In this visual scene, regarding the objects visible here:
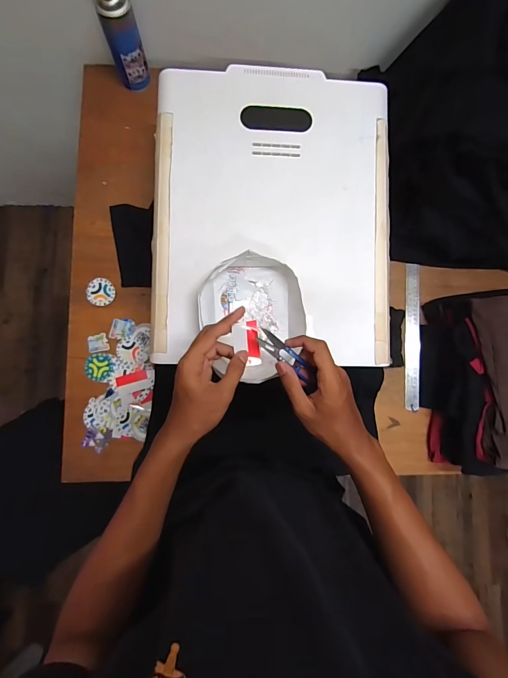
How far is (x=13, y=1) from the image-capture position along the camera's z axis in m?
1.340

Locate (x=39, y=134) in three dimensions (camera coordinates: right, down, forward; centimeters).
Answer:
(-96.0, -91.3, 150.7)

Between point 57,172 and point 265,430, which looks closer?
point 265,430

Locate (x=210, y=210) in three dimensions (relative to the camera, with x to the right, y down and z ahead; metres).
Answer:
(-0.073, -0.217, 0.568)

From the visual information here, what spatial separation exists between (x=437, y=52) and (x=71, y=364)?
89.5cm

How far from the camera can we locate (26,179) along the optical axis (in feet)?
5.191

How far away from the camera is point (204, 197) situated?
0.568 m

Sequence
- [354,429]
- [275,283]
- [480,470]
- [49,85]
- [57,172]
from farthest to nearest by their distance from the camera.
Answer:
[57,172]
[49,85]
[480,470]
[275,283]
[354,429]

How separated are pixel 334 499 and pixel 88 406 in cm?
50.0

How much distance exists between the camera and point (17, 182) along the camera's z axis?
1.579 meters

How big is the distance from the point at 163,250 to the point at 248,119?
0.889ft

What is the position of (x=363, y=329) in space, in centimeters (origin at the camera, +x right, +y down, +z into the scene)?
(18.5, -1.6, 57.2)

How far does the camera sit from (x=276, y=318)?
0.555 metres

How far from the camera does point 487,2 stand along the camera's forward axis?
0.506 metres

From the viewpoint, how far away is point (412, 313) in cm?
74.6

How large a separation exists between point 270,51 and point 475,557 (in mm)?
2042

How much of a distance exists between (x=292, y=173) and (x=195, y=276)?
242 mm

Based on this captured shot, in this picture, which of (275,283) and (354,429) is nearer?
(354,429)

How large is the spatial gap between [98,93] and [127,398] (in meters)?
0.676

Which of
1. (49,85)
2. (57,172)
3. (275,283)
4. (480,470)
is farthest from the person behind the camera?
(57,172)

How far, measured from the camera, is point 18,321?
1438 mm

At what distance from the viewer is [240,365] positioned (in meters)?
0.415
